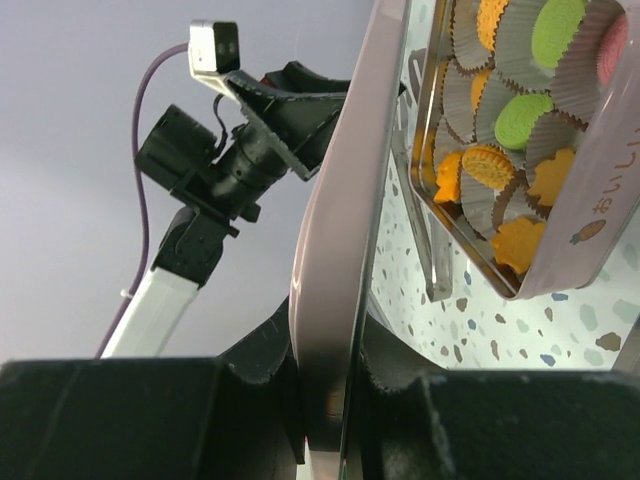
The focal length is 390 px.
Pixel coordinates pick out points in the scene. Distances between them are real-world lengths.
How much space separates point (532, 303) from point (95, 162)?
1.971ft

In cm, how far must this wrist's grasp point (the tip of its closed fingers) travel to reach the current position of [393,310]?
53.0

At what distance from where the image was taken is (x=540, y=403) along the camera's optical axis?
0.03 m

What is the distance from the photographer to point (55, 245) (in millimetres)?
633

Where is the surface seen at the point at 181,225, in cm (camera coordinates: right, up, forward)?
(-14.5, 2.0, 38.8)

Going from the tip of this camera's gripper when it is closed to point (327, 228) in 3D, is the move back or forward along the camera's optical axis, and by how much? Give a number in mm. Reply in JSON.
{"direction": "back", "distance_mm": 73}

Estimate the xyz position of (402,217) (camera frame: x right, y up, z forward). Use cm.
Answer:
(10.7, 4.1, 56.8)

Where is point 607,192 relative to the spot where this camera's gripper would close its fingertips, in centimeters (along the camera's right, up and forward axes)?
(15.5, 4.7, 6.4)

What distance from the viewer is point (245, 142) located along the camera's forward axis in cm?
36.1

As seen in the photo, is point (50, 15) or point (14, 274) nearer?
point (50, 15)

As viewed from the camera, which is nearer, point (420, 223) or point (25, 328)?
point (420, 223)

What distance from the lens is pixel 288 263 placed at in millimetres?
765

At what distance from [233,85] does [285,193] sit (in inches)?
15.07

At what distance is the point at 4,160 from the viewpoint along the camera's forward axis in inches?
21.58

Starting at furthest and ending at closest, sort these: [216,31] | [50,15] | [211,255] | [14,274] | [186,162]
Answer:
[14,274], [50,15], [211,255], [186,162], [216,31]

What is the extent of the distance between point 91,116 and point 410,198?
45.6 cm

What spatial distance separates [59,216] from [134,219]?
0.11m

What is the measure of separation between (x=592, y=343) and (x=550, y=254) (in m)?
0.09

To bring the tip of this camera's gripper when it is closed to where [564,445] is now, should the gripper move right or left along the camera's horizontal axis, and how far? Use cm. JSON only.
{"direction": "right", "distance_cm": 1.9}

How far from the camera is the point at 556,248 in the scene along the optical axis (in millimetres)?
231

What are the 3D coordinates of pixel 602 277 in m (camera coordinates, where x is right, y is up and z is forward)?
(0.180, -0.021, 0.256)

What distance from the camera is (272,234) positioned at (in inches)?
28.43

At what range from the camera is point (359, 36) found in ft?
1.88

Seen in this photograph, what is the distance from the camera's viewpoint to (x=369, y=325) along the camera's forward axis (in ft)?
0.33

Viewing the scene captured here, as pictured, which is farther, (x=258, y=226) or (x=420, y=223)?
(x=258, y=226)

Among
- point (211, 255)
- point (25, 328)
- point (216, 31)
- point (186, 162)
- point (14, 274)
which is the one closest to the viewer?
point (216, 31)

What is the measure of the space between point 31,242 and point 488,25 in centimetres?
69.8
